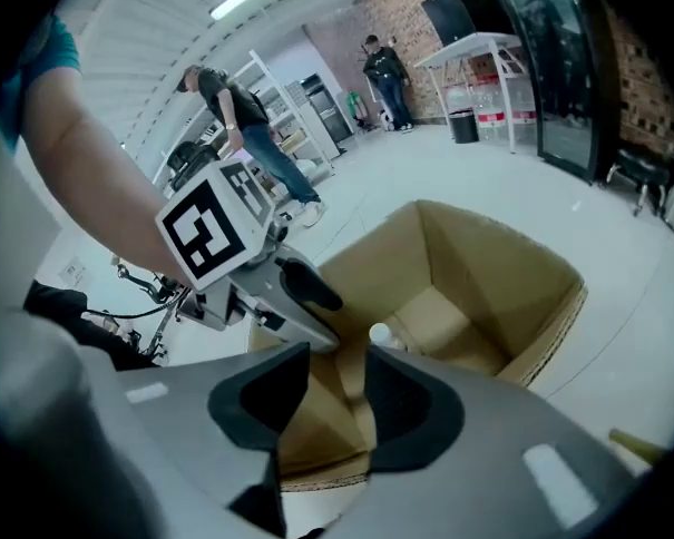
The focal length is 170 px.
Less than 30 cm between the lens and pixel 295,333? yes
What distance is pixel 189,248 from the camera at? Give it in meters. 0.096 m from the camera.
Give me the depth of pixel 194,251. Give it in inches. Looks like 3.8 in.
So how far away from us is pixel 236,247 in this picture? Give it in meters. 0.096 m.
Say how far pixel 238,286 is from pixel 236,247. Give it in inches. Best guess: 1.5 in.
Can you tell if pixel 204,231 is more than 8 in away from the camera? no
